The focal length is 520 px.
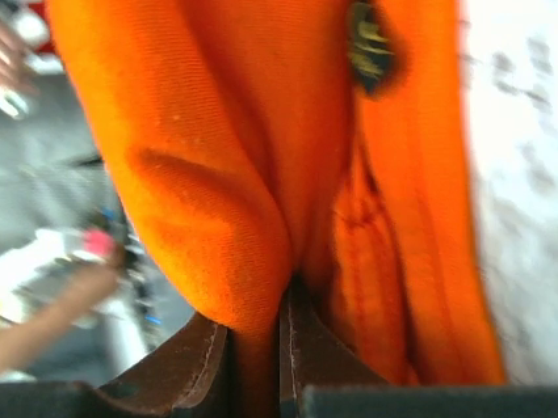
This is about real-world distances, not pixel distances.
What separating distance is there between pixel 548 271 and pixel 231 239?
0.191 feet

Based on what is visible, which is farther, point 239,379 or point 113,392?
point 239,379

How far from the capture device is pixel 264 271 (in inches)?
4.28

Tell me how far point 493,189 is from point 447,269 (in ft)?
0.069

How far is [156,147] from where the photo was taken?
10.2 cm

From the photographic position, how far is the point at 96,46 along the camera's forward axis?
98 millimetres

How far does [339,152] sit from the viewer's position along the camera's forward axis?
0.120 meters

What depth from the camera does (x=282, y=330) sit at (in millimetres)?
110

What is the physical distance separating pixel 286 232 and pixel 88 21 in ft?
0.190

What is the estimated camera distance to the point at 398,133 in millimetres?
106

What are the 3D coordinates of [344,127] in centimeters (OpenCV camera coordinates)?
(1.5, -1.9, 12.0)

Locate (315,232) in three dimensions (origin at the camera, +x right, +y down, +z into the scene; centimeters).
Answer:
(0.9, 0.6, 12.2)

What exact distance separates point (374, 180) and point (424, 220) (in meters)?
0.017

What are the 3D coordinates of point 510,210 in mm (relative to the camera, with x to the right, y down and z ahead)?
(39, 0, 86)

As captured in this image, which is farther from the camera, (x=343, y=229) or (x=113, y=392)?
(x=343, y=229)

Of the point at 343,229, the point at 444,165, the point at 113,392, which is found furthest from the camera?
the point at 343,229

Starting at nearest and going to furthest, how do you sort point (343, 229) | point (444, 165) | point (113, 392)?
point (113, 392) < point (444, 165) < point (343, 229)

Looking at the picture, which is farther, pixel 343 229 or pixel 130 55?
pixel 343 229

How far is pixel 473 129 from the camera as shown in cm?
9.0

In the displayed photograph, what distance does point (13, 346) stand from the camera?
99.5 centimetres

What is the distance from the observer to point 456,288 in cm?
10.1

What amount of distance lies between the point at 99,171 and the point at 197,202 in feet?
3.329
